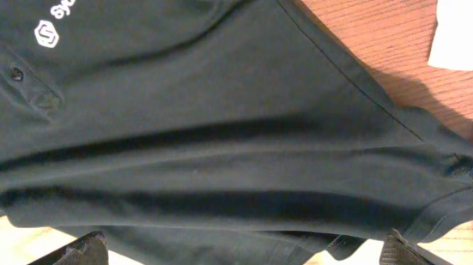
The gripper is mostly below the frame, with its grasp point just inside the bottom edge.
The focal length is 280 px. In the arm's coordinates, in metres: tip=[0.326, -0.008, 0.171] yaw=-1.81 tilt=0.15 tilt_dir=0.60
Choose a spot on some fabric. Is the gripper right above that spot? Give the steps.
Fabric: pixel (227, 129)
Spot straight below the gripper: (264, 128)
Gap right in the image ≈ -0.035 m
Gap up in the image ≈ -0.002 m
Image right, in the arm's axes = (cos(yaw), sin(yaw)) = (cos(-1.81), sin(-1.81)) = (-0.237, -0.972)
Image up, in the arm's axes = (-sin(yaw), cos(yaw)) = (0.972, -0.237)
Move = gap right × image right + gap up × image up = -0.035 × (-0.237, -0.972) + (-0.002) × (0.972, -0.237) = (0.006, 0.034) m
Goal = tip + move = (0.326, -0.008) + (0.006, 0.034) = (0.332, 0.026) m
Distance to move = √(0.006² + 0.034²) = 0.035 m
Lined up (within 0.02 m)? 0.035 ≥ 0.02, so no
